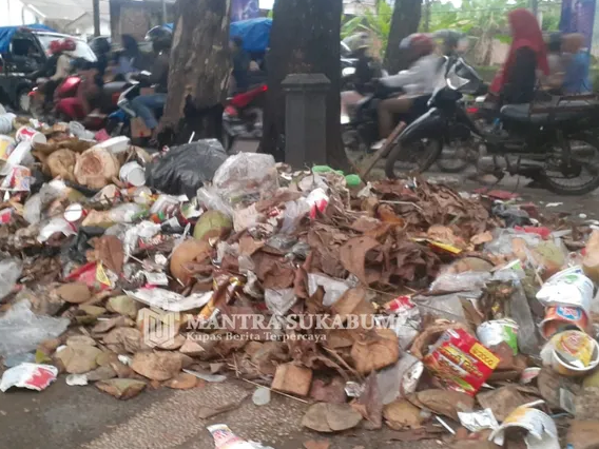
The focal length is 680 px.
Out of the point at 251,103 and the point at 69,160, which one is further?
the point at 251,103

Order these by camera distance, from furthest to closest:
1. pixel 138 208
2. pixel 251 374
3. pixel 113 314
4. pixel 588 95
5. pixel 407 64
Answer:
pixel 407 64, pixel 588 95, pixel 138 208, pixel 113 314, pixel 251 374

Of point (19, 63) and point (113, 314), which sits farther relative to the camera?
point (19, 63)

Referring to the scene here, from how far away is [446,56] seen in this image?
7.40 m

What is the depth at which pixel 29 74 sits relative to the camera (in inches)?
477

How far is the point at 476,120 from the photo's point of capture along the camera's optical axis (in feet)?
23.6

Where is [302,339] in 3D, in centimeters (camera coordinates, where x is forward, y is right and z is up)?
(309, 1, -52)

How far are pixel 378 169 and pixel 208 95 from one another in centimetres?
203

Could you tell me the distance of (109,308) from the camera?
372 cm

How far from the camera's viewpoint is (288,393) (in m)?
2.95

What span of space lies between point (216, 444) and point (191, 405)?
341 millimetres

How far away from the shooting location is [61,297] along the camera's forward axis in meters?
3.80

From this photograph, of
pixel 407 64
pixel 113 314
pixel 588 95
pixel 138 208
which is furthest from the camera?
pixel 407 64

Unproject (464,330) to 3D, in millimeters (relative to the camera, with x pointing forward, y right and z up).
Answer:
(2966, 708, -456)

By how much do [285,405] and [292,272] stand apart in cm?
75

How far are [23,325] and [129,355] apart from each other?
72 centimetres

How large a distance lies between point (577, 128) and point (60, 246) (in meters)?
4.75

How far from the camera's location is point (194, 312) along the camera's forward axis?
3.51 m

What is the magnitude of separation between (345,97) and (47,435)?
6383 mm

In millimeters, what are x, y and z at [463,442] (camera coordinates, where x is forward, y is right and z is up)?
(2605, 619, -824)

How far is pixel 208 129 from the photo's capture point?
7.05 meters

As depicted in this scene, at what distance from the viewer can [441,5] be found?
27305 mm

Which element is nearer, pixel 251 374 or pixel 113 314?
pixel 251 374
